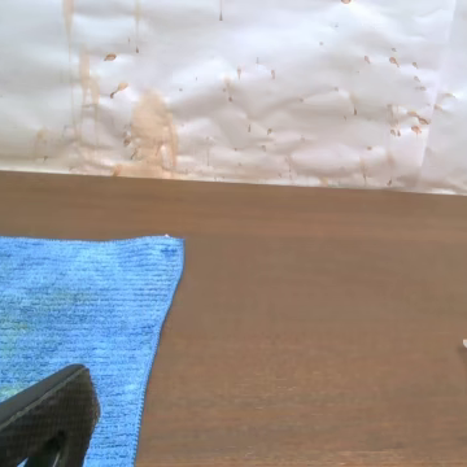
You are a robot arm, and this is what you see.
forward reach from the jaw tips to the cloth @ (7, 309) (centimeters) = 19
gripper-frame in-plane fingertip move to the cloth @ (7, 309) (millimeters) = 242 left, 132 down
